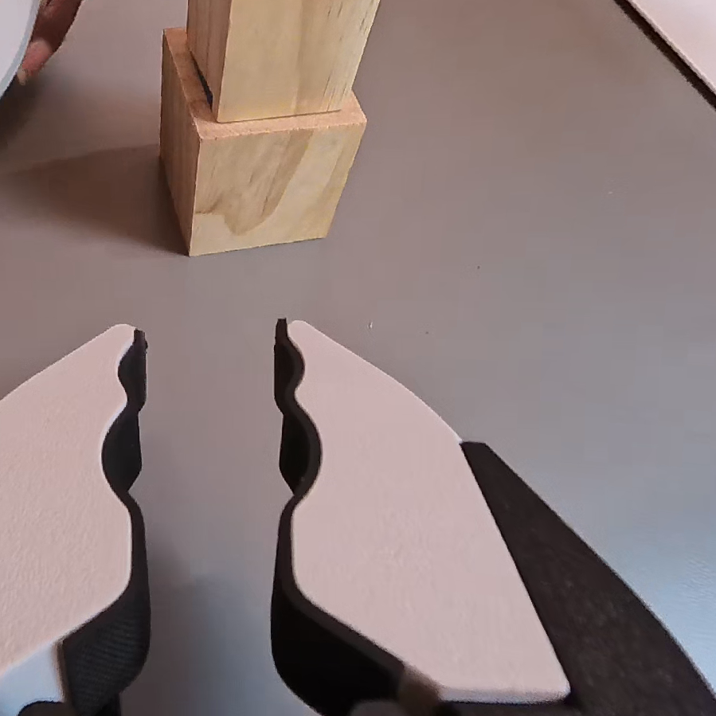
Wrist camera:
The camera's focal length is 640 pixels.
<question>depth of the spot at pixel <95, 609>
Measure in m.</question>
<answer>roughly 0.064 meters</answer>
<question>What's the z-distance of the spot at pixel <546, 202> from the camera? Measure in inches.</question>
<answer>roughly 10.8 inches</answer>
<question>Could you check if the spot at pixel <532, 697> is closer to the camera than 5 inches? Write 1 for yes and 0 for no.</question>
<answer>1</answer>
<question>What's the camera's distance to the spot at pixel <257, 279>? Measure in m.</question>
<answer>roughly 0.216 meters</answer>
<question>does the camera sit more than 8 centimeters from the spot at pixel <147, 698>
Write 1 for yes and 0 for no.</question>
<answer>1</answer>
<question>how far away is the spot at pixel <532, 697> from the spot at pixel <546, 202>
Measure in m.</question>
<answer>roughly 0.232 meters</answer>
